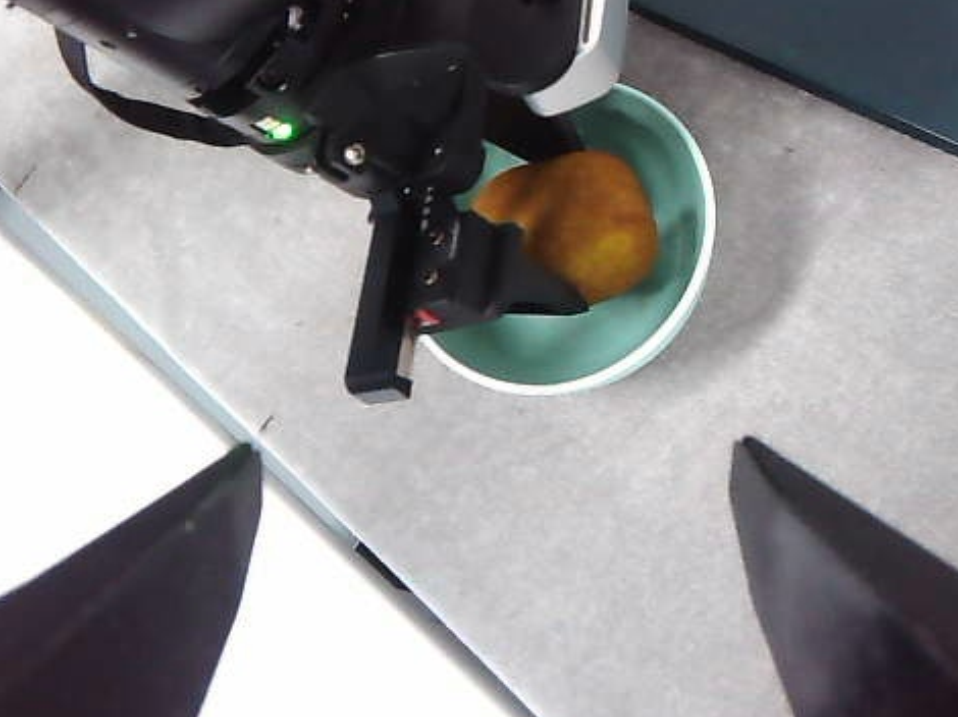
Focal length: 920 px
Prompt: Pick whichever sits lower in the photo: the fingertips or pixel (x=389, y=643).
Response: Pixel (x=389, y=643) is lower in the photo.

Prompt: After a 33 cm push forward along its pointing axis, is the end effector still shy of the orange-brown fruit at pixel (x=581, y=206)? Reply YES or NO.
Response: NO

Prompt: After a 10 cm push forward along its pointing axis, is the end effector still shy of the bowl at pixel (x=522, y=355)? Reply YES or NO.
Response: YES

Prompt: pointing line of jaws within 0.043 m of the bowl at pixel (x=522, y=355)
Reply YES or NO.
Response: NO

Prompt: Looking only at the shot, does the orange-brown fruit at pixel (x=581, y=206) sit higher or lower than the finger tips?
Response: The orange-brown fruit at pixel (x=581, y=206) is higher in the shot.

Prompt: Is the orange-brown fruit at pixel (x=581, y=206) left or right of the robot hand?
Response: Should be right.

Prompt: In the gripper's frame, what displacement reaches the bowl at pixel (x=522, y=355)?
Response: In the tool frame, the offset from the fingertips to the bowl at pixel (x=522, y=355) is 1.0 cm to the right, 9.1 cm down and 20.5 cm forward.

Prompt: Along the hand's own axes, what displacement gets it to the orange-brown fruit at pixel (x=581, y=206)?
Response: Go 2.8 cm to the right, 2.4 cm down and 18.3 cm forward.

